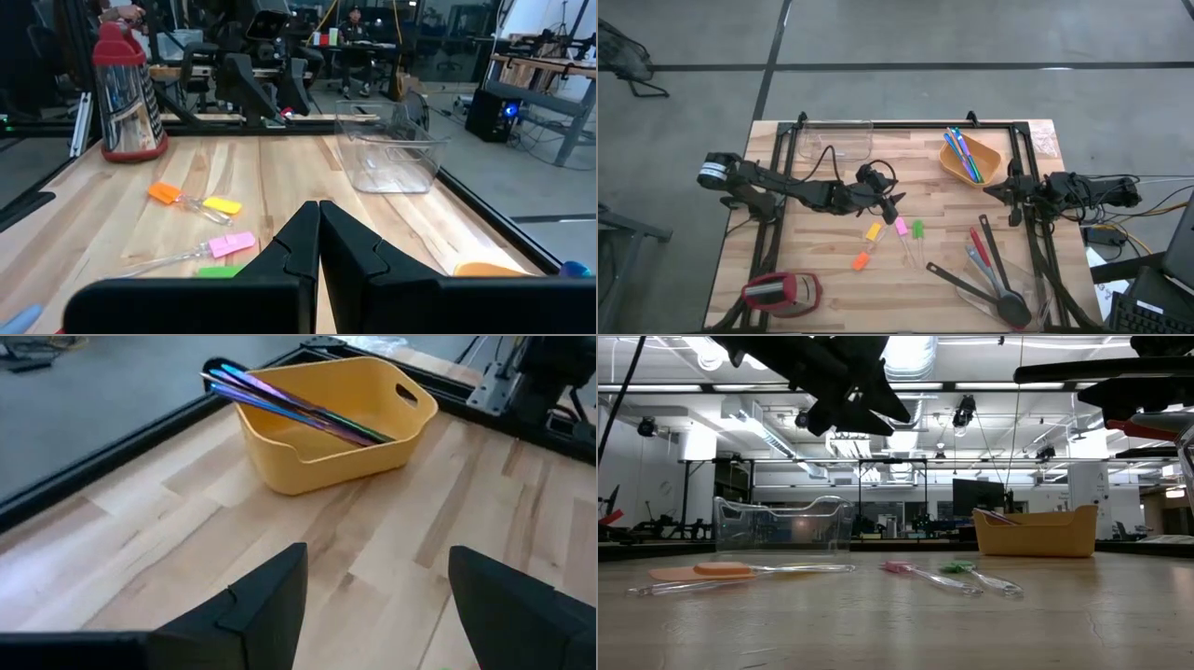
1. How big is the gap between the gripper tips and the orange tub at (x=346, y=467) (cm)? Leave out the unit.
27.3
